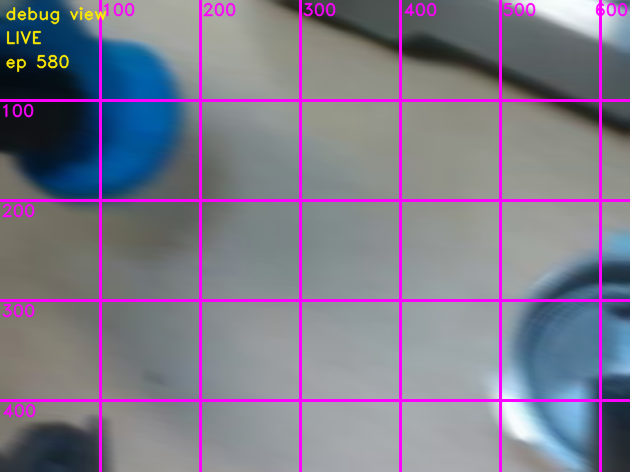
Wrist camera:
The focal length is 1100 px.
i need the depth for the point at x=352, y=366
around 35.7 centimeters

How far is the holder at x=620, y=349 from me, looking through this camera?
around 30.2 centimeters

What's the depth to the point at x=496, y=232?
around 37.2 centimeters

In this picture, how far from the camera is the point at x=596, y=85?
around 35.3 centimeters

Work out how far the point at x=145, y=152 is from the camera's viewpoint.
around 30.6 centimeters

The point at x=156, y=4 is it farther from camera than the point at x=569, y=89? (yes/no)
yes

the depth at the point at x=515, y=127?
around 38.8 centimeters

